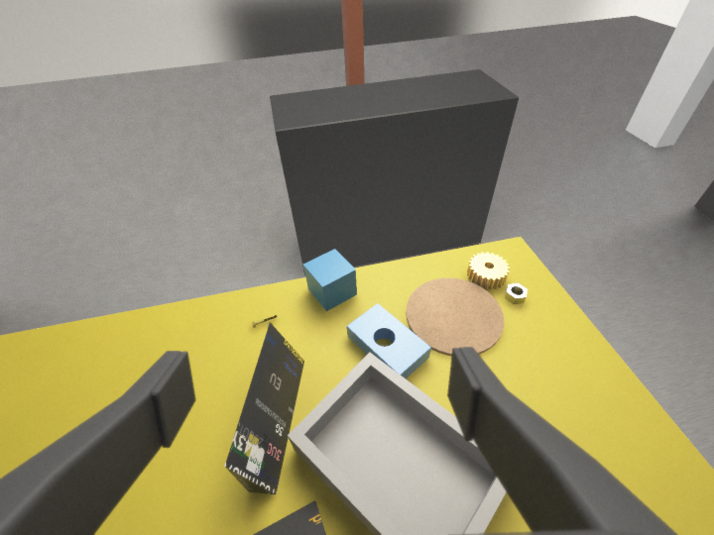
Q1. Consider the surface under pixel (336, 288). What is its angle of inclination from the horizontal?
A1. 90 degrees

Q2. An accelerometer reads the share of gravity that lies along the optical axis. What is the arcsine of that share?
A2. 46 degrees

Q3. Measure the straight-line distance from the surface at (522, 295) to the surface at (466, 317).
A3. 6.4 centimetres

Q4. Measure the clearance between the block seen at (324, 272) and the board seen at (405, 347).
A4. 3.4 centimetres

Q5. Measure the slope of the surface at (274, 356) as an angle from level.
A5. 71 degrees

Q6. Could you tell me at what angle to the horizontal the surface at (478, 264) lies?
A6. 0 degrees

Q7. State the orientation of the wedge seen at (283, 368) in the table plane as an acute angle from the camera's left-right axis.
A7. 85 degrees

